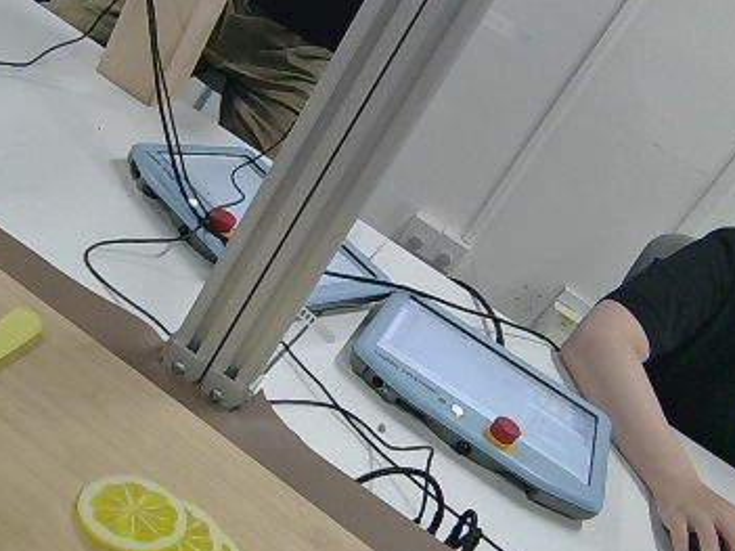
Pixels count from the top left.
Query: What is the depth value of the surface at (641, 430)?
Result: 116.4 centimeters
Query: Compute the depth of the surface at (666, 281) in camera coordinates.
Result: 135.4 centimeters
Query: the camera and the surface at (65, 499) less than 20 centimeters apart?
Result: No
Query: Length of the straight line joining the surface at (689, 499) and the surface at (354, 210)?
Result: 65.9 centimeters
